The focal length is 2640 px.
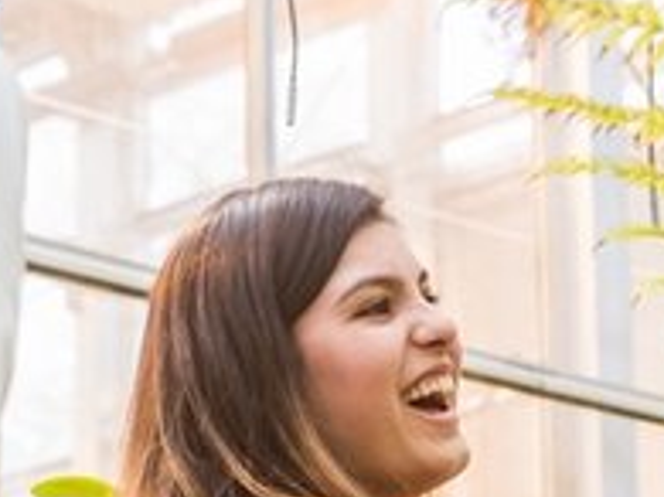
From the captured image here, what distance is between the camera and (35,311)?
13.9 feet

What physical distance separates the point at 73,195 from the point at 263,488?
254cm

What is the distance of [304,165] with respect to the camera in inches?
181

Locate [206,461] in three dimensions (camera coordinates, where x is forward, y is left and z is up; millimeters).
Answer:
(1836, 88, -148)

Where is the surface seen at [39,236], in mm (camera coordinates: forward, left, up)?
(3987, 441, 18)

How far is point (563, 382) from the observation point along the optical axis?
461 cm

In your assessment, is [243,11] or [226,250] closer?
[226,250]

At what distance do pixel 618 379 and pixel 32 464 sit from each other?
124cm

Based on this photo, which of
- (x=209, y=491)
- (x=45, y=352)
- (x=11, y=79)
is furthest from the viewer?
(x=45, y=352)

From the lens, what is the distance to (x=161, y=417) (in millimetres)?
1869

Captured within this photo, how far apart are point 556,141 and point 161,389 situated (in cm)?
326

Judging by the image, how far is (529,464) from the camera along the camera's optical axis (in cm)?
500

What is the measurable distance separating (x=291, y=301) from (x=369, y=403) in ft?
0.31

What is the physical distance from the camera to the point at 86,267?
397cm

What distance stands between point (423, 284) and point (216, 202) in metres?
0.17

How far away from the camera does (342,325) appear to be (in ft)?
6.16

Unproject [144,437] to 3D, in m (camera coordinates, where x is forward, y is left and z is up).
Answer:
(1.90, 0.13, -0.14)

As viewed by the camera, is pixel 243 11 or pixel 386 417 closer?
pixel 386 417

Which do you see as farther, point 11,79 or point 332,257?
point 332,257

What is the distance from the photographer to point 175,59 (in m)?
4.45

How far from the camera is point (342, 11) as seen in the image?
479 cm

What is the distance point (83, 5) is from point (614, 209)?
122 centimetres

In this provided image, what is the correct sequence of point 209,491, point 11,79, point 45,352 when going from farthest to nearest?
point 45,352 > point 209,491 > point 11,79
